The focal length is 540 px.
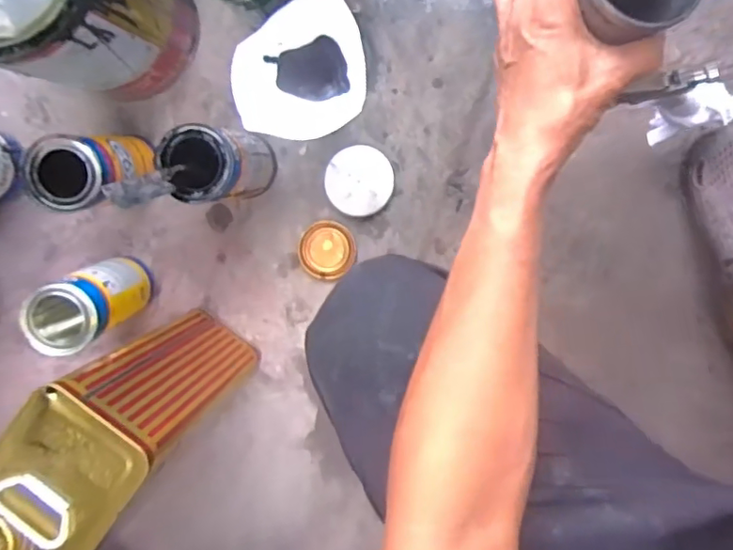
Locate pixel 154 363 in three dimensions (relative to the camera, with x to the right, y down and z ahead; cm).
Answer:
(-18.9, 7.5, 52.9)

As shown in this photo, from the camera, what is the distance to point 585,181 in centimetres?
61.1

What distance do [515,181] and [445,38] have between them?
322mm

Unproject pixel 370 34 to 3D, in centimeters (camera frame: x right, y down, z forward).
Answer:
(0.6, -27.5, 58.8)

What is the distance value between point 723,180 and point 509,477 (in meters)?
0.432

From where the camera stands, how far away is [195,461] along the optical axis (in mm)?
707

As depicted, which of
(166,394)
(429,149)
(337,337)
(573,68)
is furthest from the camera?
(429,149)

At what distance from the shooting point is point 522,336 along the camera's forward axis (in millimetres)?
339

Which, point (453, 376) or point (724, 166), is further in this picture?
point (724, 166)

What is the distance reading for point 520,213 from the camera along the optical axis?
12.90 inches

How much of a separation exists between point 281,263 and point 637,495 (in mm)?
419

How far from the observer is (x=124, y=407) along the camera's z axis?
46.1 centimetres

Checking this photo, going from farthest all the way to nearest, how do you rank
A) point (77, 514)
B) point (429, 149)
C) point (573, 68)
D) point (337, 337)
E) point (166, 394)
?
point (429, 149), point (166, 394), point (77, 514), point (337, 337), point (573, 68)

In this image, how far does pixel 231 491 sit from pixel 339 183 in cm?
39.7

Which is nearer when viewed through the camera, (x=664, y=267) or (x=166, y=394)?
(x=166, y=394)

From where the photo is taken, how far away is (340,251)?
62.6 centimetres

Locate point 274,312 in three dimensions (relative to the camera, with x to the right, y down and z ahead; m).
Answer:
(-0.102, 0.038, 0.656)

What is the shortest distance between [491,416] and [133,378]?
31.6 centimetres

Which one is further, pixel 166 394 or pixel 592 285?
pixel 592 285

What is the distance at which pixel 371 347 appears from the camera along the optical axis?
39.8 cm

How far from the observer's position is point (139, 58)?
525 millimetres

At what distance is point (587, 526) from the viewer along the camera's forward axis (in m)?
0.382

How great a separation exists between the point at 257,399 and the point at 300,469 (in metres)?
0.100
